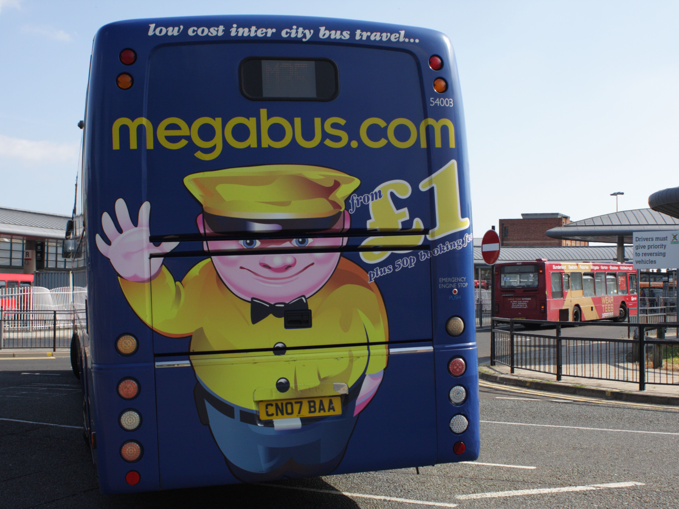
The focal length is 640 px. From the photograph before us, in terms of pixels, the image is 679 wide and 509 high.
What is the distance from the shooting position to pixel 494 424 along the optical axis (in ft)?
25.4

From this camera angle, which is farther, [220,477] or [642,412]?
[642,412]

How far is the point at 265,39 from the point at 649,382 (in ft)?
31.5

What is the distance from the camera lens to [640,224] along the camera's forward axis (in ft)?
114

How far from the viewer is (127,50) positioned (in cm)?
397

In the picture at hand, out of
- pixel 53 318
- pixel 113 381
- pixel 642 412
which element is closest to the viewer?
pixel 113 381

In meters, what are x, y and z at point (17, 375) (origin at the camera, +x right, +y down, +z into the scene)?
(-6.52, 2.46, 13.02)

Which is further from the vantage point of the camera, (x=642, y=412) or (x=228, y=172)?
(x=642, y=412)

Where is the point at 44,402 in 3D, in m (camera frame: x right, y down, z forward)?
(-4.48, 2.24, 9.75)

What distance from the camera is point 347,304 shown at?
4.11 metres

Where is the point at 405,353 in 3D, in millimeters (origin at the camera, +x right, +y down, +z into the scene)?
(431, 653, 4191)

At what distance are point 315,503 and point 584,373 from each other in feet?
27.0

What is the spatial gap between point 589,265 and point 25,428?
84.0 ft

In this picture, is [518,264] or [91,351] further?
[518,264]

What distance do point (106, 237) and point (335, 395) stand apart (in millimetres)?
1708

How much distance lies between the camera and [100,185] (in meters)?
3.88

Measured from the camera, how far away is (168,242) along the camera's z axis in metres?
3.89

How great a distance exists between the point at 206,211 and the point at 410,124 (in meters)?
1.46

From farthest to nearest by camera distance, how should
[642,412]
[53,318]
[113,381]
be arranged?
[53,318]
[642,412]
[113,381]

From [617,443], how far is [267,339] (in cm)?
462

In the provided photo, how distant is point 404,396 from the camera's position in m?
4.18

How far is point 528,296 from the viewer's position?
25.5 m

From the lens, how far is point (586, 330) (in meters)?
25.4
